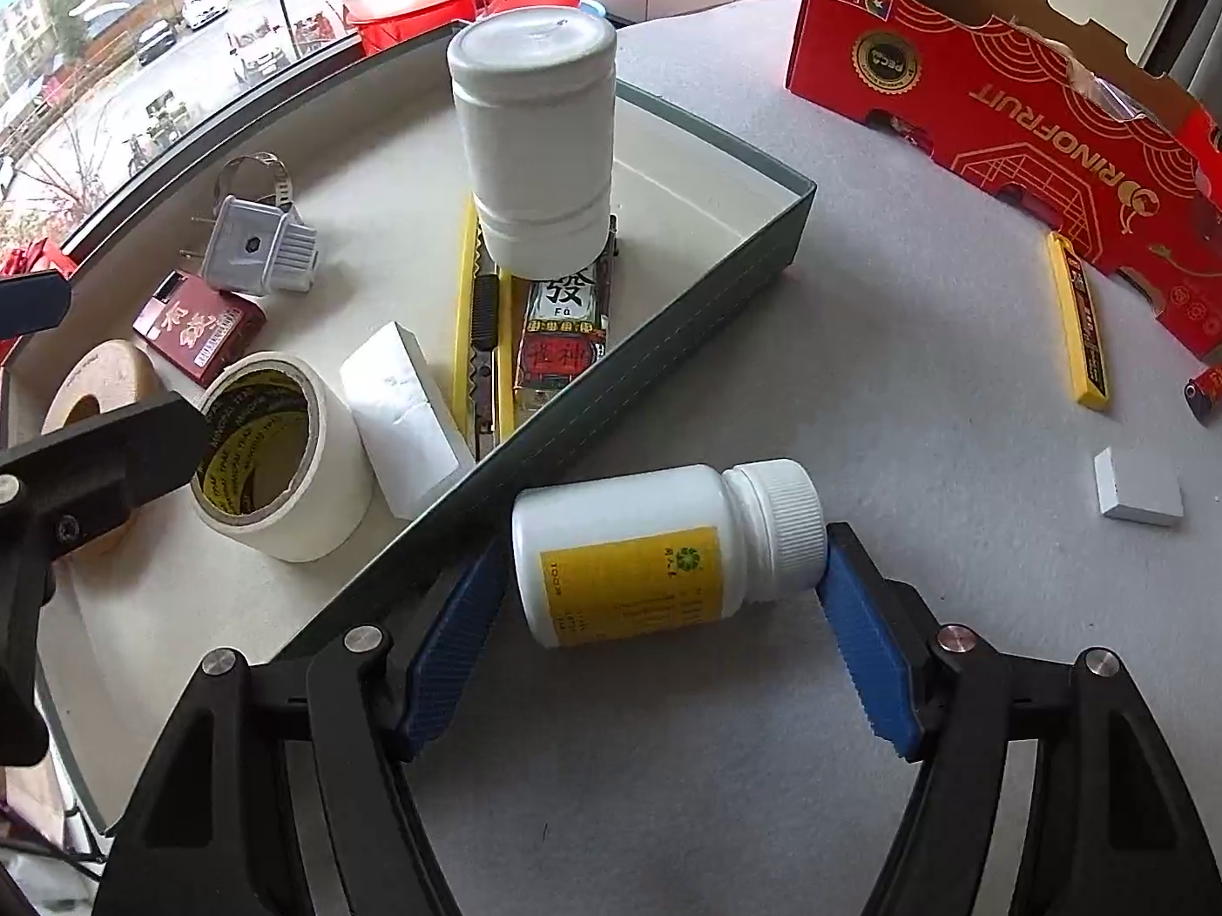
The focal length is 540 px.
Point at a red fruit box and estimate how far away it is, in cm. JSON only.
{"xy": [1029, 104], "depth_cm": 17.3}
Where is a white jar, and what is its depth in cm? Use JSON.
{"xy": [531, 72], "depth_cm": 9.3}
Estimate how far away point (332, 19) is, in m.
0.999
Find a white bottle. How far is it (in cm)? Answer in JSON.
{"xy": [652, 551], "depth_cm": 9.6}
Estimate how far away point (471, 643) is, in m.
0.091
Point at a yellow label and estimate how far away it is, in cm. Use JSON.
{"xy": [609, 591], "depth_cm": 9.4}
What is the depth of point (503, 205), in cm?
12.6
